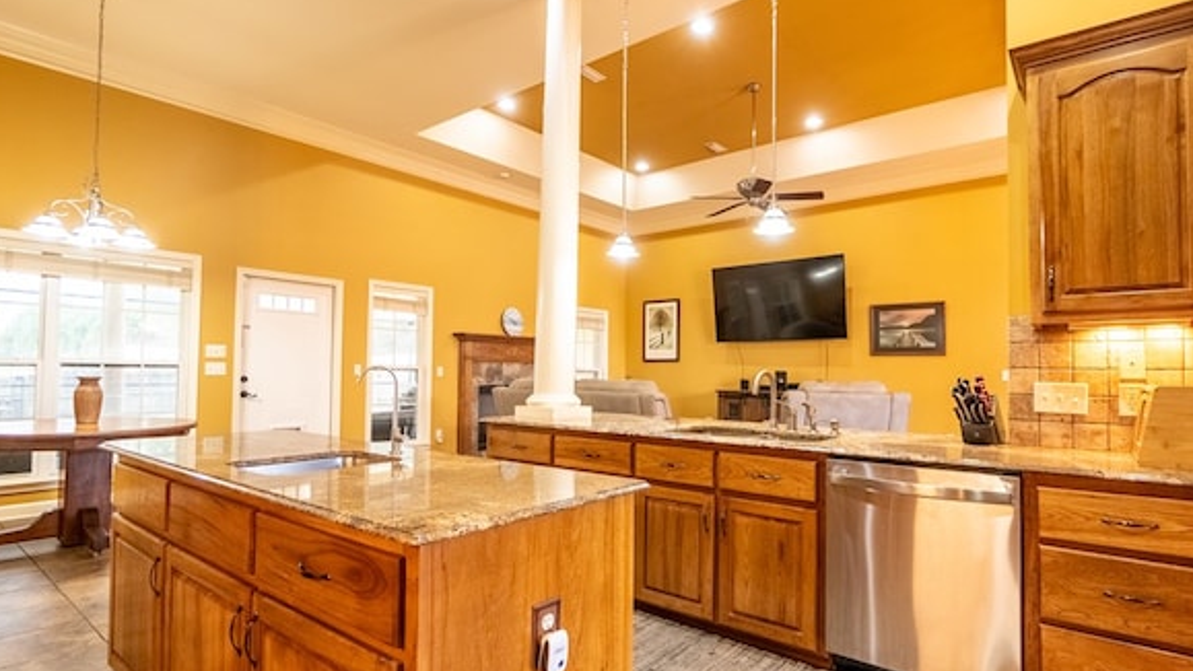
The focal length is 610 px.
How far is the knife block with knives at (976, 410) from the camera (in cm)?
252.3
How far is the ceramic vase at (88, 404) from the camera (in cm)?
356.4
